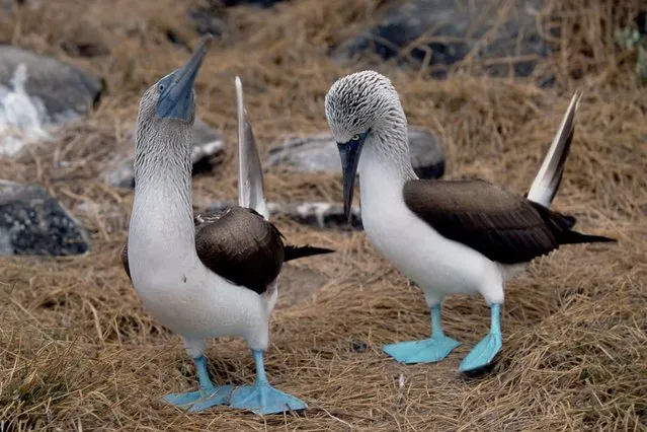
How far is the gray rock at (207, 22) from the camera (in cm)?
968.8
